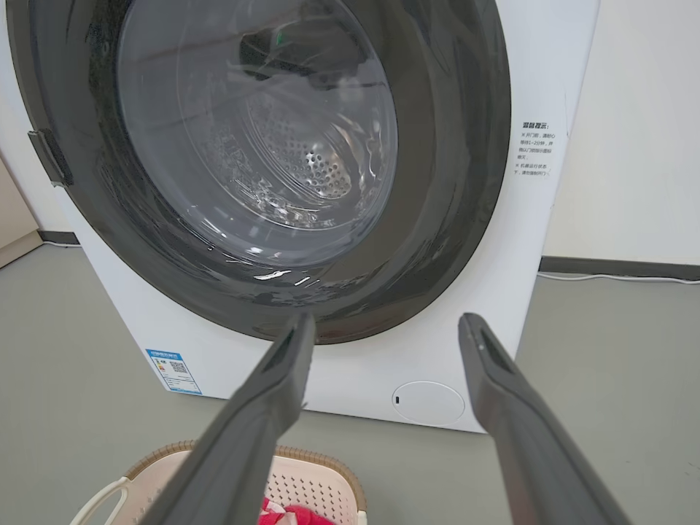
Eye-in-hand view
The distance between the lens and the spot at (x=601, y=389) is 55.2 centimeters.
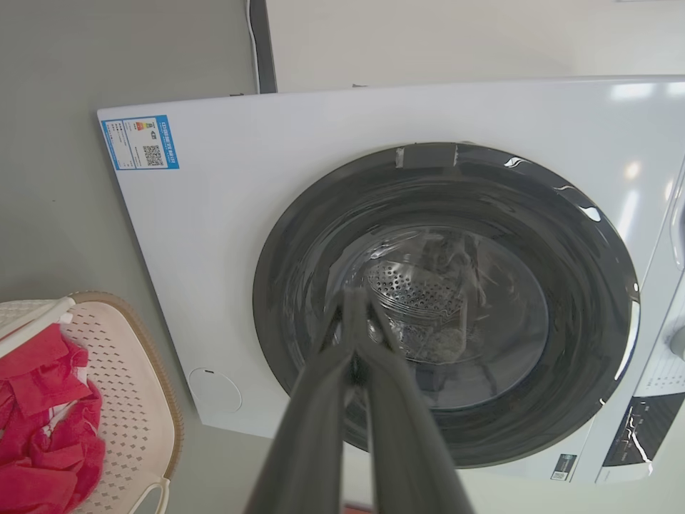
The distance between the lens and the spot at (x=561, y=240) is 36.7 centimeters.
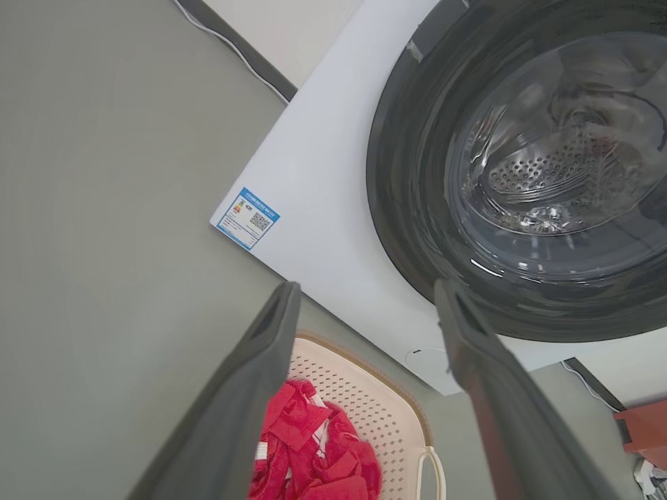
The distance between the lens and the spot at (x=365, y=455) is 47.3 centimeters.
